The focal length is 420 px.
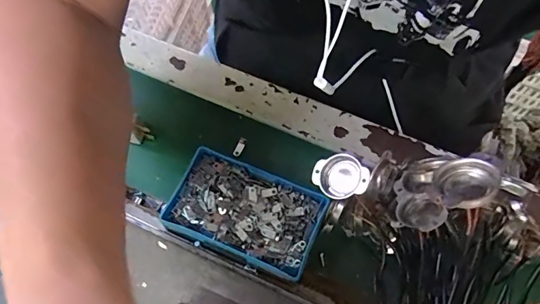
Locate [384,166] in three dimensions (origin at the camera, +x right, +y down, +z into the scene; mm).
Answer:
(78, 10, 287)

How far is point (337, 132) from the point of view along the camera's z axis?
1.222 feet

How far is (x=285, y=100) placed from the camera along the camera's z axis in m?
0.386

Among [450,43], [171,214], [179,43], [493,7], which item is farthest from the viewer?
[179,43]

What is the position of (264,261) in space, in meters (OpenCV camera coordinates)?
(-0.004, 0.083, 0.318)

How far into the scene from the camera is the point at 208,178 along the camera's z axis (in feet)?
1.117

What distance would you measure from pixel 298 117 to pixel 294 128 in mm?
11

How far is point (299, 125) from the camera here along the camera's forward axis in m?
0.376

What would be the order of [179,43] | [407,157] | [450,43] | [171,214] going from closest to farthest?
[450,43] < [171,214] < [407,157] < [179,43]

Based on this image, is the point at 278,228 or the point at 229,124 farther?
the point at 229,124

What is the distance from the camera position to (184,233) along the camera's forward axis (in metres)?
0.322

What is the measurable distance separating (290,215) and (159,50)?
203 millimetres

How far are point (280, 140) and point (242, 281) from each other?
127mm

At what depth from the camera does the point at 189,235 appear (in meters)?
0.323

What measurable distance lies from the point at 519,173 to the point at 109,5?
2.901 feet

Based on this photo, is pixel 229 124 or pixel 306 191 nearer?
pixel 306 191

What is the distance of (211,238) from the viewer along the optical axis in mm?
325

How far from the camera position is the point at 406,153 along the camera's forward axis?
0.369 m

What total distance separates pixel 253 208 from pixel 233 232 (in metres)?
0.025

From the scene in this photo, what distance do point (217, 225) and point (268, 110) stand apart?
116 millimetres

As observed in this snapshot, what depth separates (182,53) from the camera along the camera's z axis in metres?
0.402

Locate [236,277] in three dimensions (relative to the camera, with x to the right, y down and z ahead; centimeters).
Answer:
(-2.5, 9.1, 30.7)

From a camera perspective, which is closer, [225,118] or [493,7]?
[493,7]
